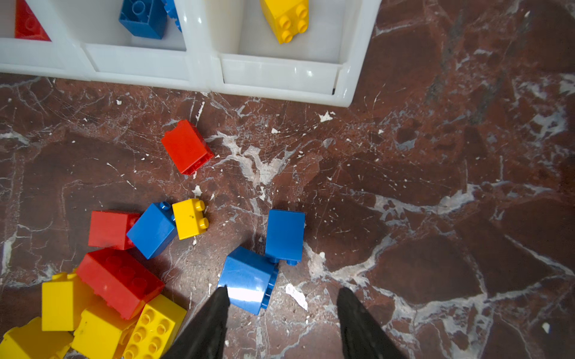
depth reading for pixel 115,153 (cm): 21.4
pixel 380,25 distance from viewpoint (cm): 19.3
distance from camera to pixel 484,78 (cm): 18.1
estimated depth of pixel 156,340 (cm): 17.7
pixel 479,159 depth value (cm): 17.7
